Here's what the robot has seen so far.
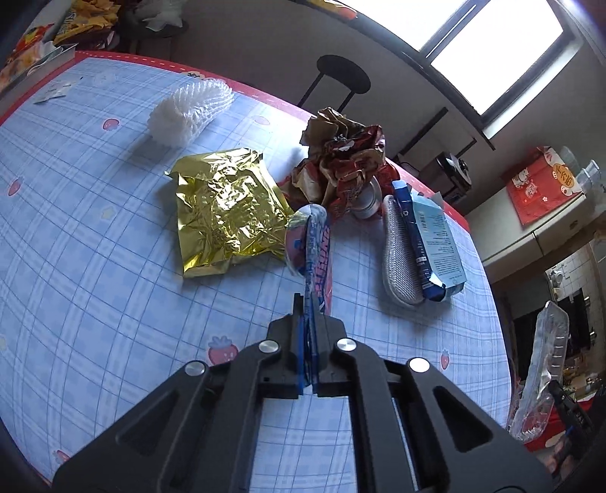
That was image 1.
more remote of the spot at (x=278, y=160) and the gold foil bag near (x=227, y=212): The spot at (x=278, y=160).
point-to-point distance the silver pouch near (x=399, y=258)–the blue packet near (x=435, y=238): 9.0 cm.
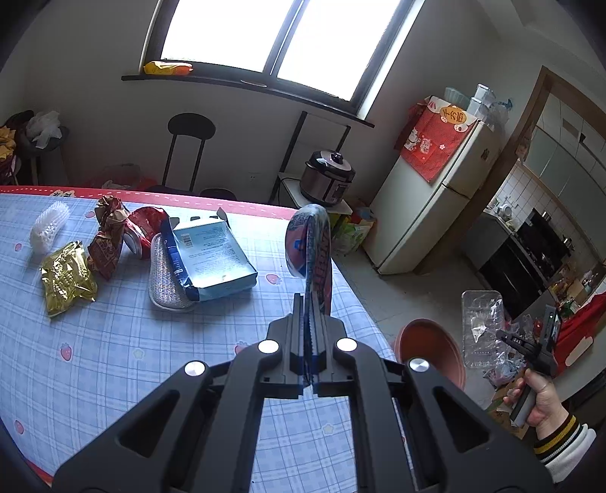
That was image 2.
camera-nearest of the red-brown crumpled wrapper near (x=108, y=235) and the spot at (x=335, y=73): The red-brown crumpled wrapper near (x=108, y=235).
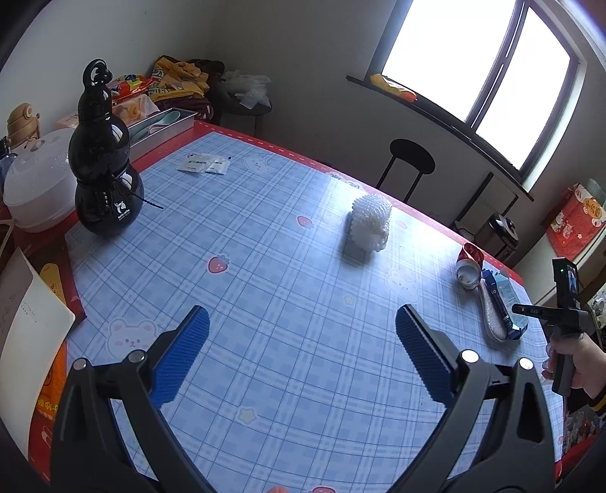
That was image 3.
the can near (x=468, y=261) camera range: 36.5 cm.
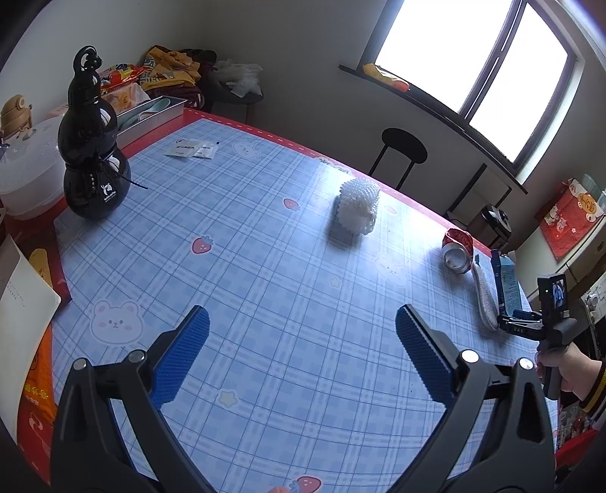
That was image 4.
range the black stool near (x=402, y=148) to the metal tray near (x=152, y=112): 101.8 cm.
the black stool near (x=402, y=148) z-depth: 97.7 cm.
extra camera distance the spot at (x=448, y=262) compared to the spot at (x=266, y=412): 22.3 cm.
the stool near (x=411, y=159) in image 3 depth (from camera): 97.7 cm.
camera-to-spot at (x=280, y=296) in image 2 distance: 41.2 cm.
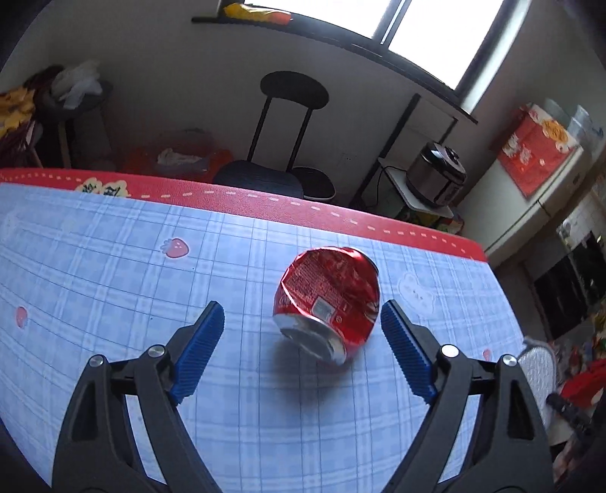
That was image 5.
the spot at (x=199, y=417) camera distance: 13.0 cm.
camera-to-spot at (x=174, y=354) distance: 6.7 cm.
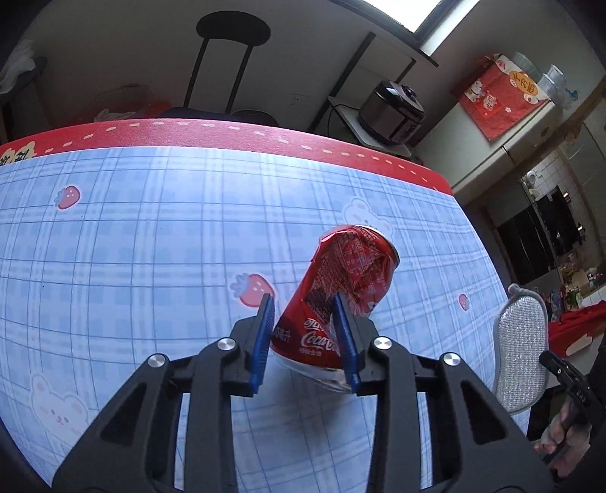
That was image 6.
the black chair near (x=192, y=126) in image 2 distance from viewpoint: 87.5 cm.
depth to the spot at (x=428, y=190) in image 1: 46.6 cm.
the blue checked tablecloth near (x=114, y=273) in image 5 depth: 17.0 cm.
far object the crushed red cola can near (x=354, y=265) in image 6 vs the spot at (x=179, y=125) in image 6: The spot at (x=179, y=125) in image 6.
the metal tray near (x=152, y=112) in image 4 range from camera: 38.7 cm.
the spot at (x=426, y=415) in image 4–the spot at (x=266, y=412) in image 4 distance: 19.5 cm.
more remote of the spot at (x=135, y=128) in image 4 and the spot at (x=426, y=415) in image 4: The spot at (x=135, y=128) in image 4.
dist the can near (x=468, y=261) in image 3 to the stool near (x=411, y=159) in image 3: 77.8 cm.
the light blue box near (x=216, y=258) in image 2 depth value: 37.4 cm.
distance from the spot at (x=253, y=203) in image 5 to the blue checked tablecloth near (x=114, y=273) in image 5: 18.0 cm.
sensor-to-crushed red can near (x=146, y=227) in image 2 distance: 36.0 cm.
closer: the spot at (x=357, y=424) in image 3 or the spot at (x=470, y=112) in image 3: The spot at (x=357, y=424) in image 3.
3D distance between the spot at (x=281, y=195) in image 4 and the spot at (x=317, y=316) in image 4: 20.6 cm.
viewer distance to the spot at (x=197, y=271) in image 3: 25.5 cm.
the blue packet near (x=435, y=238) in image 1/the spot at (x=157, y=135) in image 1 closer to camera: The spot at (x=157, y=135) in image 1.
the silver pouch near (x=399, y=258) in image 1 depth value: 26.8 cm.
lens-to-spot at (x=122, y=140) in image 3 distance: 18.5 cm.
